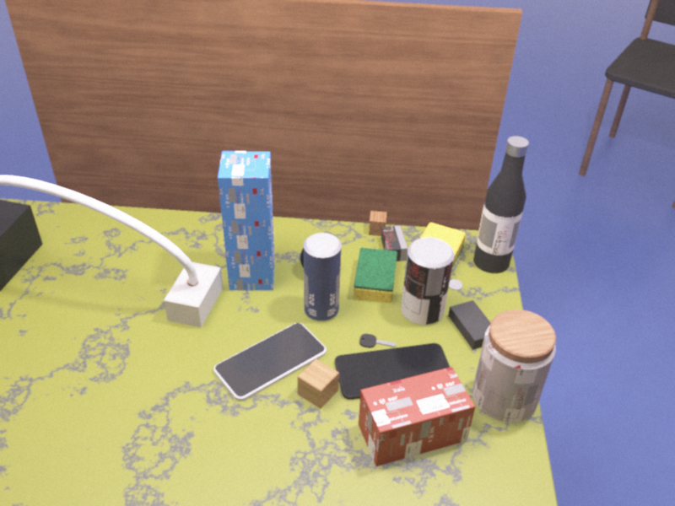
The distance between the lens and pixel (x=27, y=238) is 112.4 centimetres.
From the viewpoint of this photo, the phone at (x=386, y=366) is 97.9 centimetres away.
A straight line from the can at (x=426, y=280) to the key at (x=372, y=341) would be 12.1 centimetres long.
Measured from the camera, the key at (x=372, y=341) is 102.0 centimetres away.
